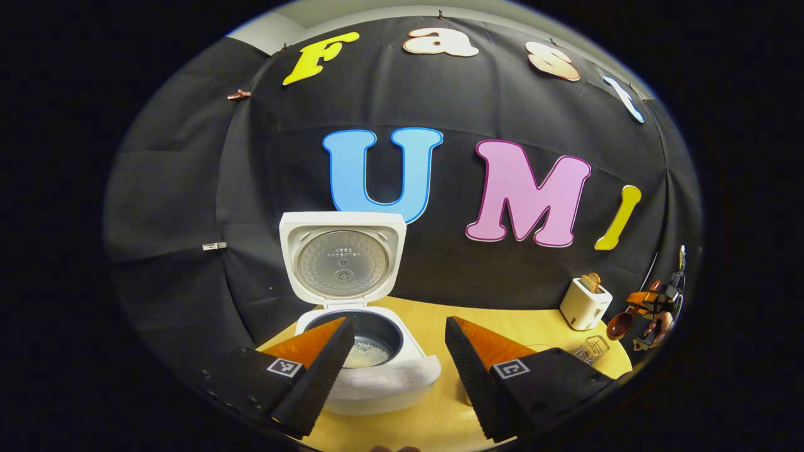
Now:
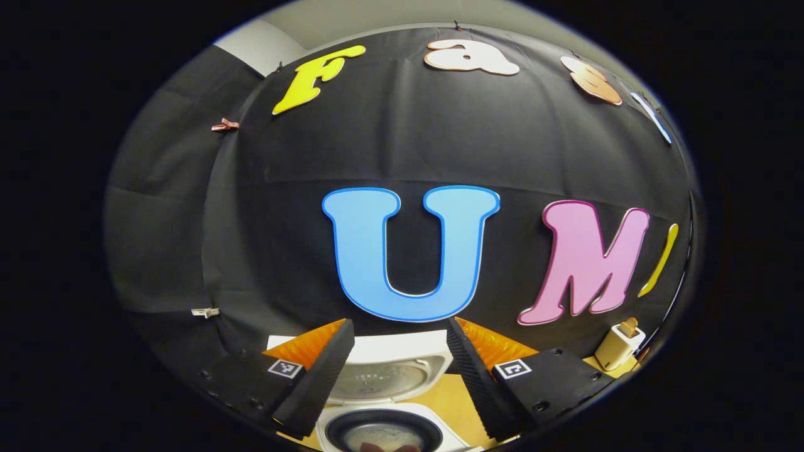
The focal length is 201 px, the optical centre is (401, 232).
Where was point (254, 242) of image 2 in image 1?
[264, 178]
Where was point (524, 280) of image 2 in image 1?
[465, 196]
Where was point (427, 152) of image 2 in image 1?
[396, 107]
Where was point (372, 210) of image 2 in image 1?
[357, 145]
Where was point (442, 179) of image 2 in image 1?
[404, 124]
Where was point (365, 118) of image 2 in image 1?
[355, 85]
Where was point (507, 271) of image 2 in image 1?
[451, 187]
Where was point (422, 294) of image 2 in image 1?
[390, 202]
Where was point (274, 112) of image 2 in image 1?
[284, 83]
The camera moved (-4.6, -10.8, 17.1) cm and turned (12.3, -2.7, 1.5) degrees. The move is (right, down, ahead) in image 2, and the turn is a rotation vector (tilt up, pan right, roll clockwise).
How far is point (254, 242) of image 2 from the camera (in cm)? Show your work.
Same point in image 1: (264, 178)
Lens distortion: too large to triangulate
Depth: about 47.4 cm
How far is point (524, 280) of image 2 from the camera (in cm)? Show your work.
Same point in image 1: (465, 196)
Lens distortion: too large to triangulate
Depth: about 32.2 cm
